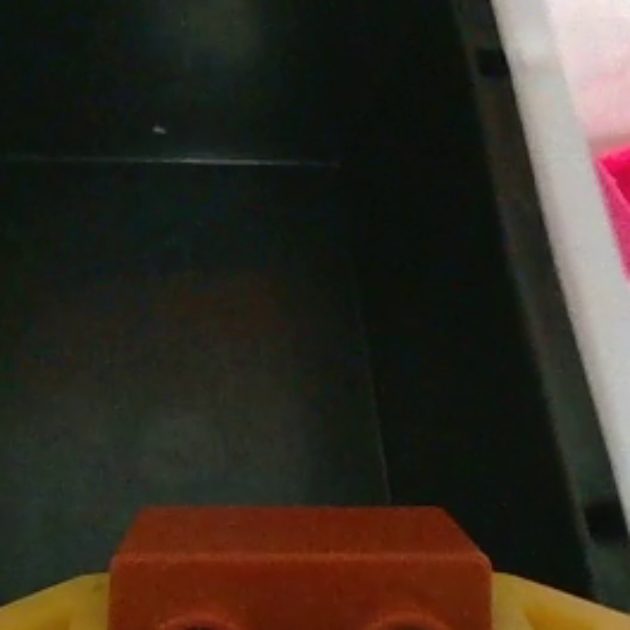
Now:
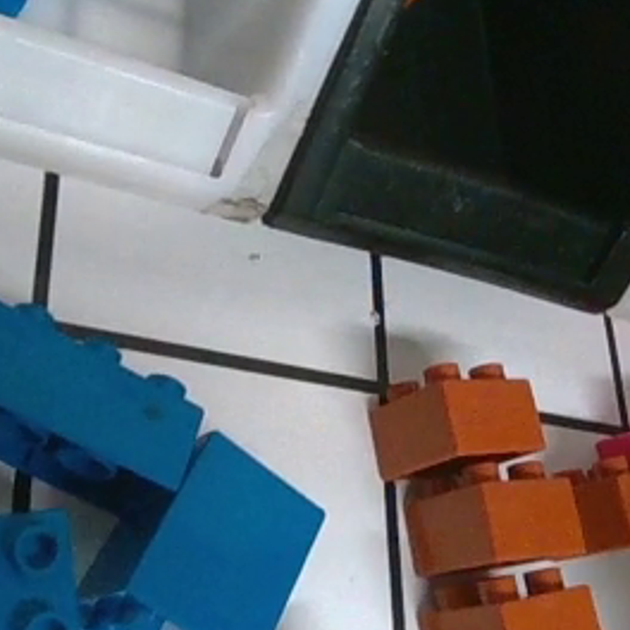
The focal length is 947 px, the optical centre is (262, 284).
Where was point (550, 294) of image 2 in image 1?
out of view
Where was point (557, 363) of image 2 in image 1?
out of view
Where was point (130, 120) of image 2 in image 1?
out of view
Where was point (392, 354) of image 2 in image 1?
out of view
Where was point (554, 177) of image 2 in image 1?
hidden
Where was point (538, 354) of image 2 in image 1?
out of view
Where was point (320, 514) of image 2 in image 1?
out of view
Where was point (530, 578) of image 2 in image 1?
out of view
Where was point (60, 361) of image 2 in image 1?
out of view
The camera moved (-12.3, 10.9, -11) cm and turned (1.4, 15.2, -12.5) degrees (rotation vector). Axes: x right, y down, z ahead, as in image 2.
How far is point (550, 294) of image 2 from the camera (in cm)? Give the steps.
In image 1: out of view, so can't triangulate
Estimated depth ≈ 27.4 cm
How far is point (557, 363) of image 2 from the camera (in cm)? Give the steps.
In image 1: out of view, so can't triangulate
Estimated depth ≈ 30.6 cm
